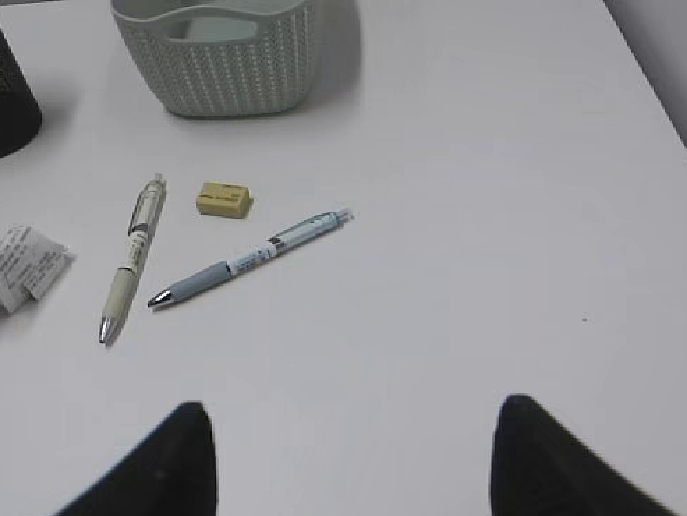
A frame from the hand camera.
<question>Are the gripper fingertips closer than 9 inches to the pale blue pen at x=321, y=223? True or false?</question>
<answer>false</answer>
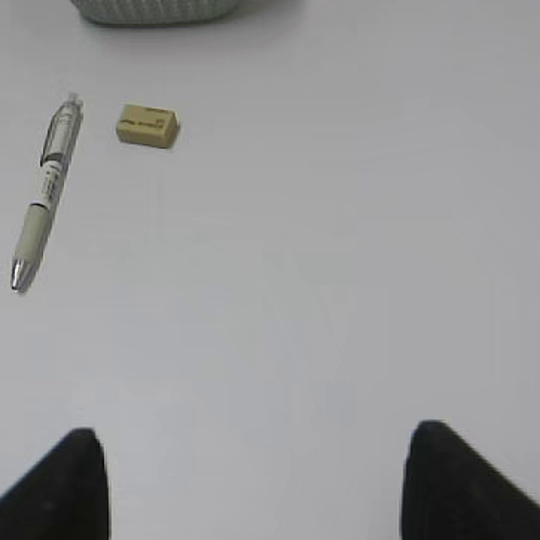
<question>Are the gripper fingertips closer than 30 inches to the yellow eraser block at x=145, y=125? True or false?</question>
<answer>true</answer>
